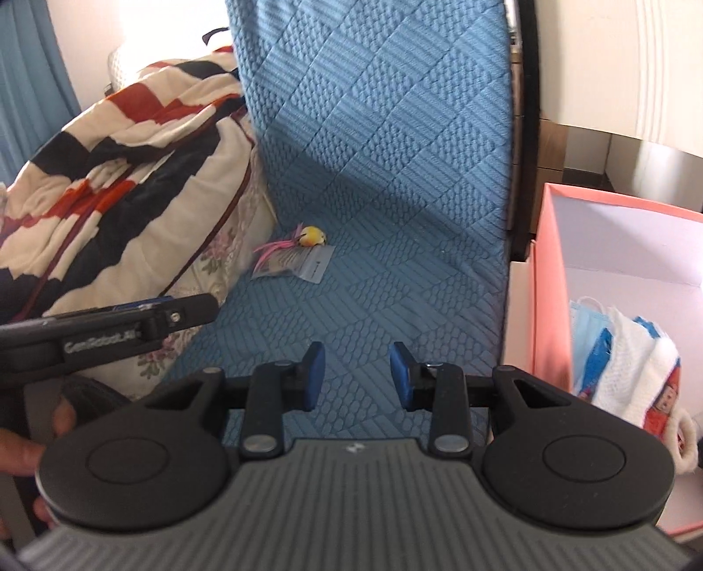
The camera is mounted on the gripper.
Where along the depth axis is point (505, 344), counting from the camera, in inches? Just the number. 12.7
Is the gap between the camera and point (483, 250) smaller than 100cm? yep
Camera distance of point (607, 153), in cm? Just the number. 99.2
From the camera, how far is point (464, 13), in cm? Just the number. 25.1
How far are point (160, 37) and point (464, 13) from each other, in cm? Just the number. 169.7
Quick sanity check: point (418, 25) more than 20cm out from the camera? yep
